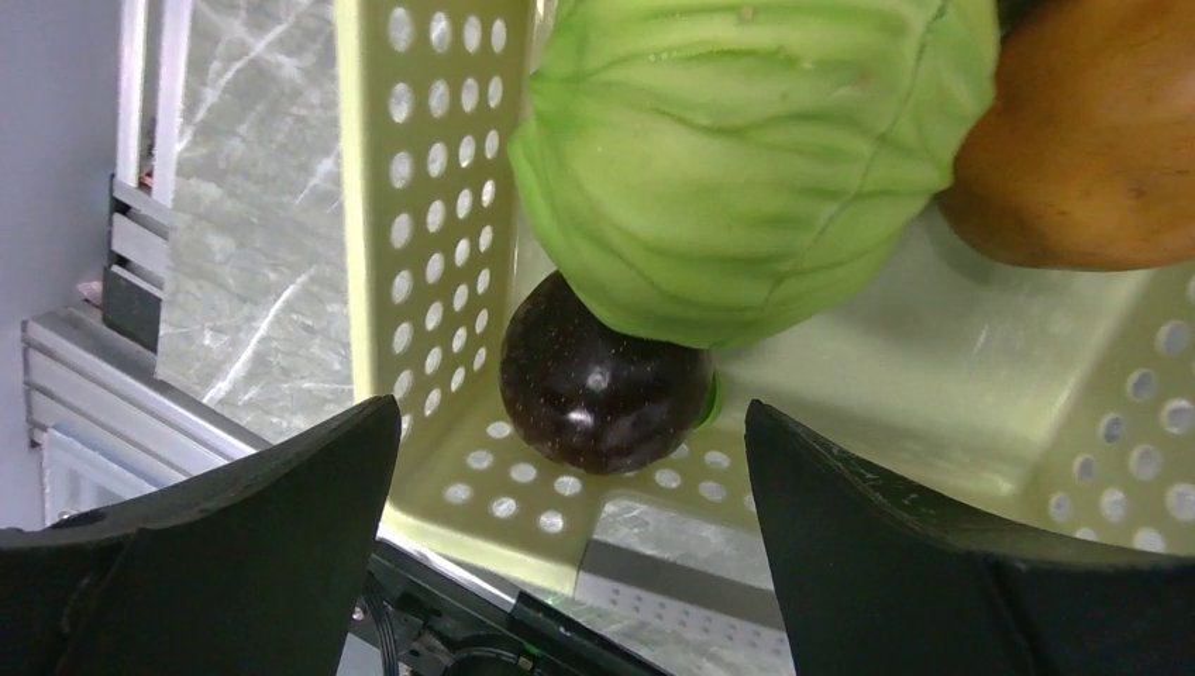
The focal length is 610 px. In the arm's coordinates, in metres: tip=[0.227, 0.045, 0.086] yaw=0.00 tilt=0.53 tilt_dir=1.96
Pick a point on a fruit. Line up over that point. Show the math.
Fruit: pixel (608, 393)
Where the gripper would land: (582, 392)
Gap right in the image ≈ 0.006 m
Gap up in the image ≈ 0.000 m
Image right, in the arm's axes = (cos(yaw), sin(yaw)) = (cos(0.00), sin(0.00)) = (1.000, 0.000)
Image up, in the arm's axes = (-sin(yaw), cos(yaw)) = (0.000, 1.000)
Move = gap right × image right + gap up × image up = 0.006 × (1.000, 0.000) + 0.000 × (0.000, 1.000) = (0.006, 0.000) m
Goal = tip + move = (0.227, 0.045) + (0.006, 0.000) = (0.233, 0.045) m
Length of the move = √(0.006² + 0.000²) = 0.006 m
Lined up already (within 0.02 m)? 0.006 < 0.02, so yes
